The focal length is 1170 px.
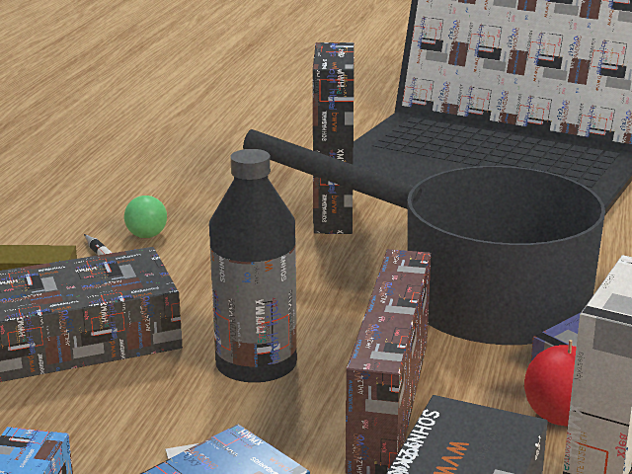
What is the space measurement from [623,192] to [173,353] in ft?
1.852

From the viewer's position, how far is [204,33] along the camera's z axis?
1.856 meters

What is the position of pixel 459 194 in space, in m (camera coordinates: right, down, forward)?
(0.135, -0.040, 1.096)

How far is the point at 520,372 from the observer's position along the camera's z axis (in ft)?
3.101

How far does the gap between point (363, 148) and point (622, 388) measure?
71.6 centimetres

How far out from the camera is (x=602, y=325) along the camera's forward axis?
0.676 meters

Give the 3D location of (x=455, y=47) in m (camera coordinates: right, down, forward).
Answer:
(0.172, -0.232, 1.435)

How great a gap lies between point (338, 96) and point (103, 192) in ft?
1.031

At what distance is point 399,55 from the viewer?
68.50 inches

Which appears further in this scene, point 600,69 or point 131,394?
point 600,69

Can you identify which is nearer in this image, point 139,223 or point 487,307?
point 487,307

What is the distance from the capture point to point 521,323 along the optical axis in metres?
0.975

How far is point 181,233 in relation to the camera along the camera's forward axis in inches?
46.66

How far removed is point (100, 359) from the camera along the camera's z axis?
0.958 m

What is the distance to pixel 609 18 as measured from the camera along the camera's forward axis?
4.420 feet

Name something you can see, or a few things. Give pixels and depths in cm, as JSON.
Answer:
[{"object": "box", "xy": [333, 132], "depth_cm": 113.5}, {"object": "ball", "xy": [145, 216], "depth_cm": 115.0}]

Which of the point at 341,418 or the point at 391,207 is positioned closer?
the point at 341,418

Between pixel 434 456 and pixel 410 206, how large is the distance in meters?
0.462
